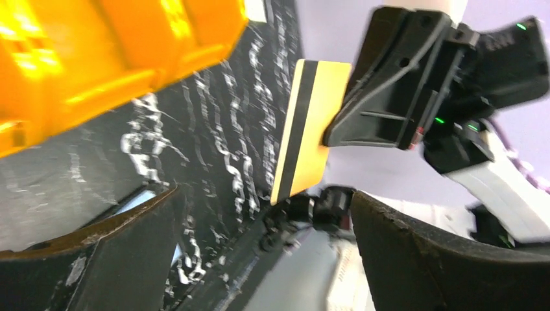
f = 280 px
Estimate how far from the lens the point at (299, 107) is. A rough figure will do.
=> The camera is 0.16 m from the point at (299, 107).
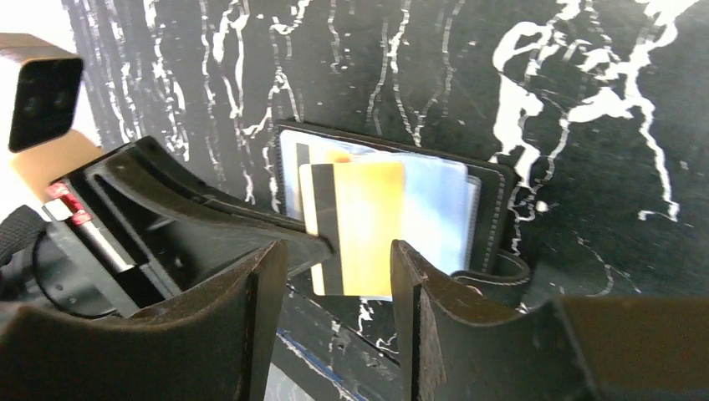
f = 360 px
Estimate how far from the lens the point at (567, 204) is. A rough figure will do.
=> The camera is 0.15 m from the point at (567, 204).
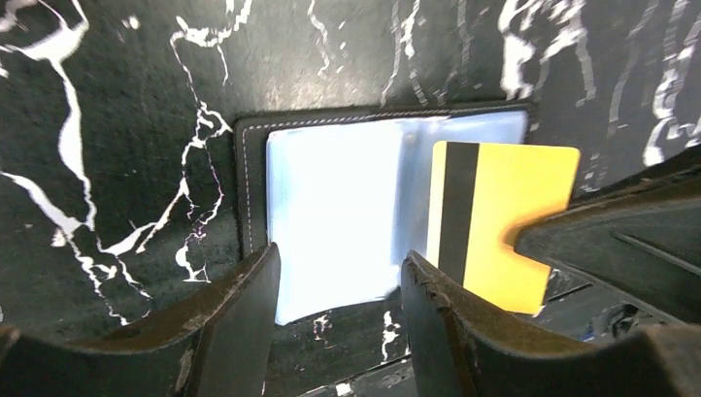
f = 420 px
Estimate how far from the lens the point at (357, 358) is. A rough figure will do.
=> The camera is 0.26 m from the point at (357, 358).
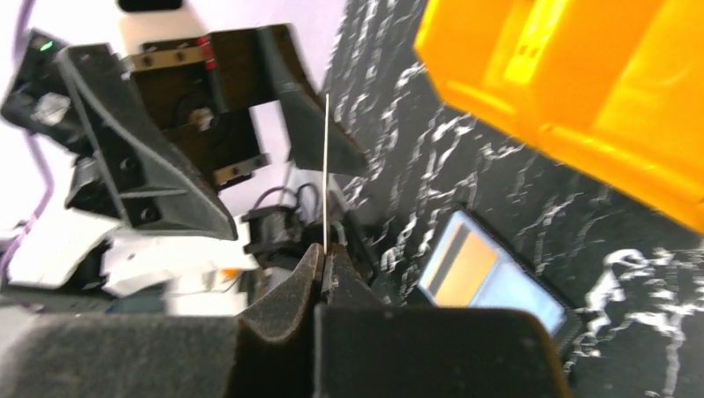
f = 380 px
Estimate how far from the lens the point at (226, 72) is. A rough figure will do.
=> The camera is 0.24 m from the point at (226, 72).
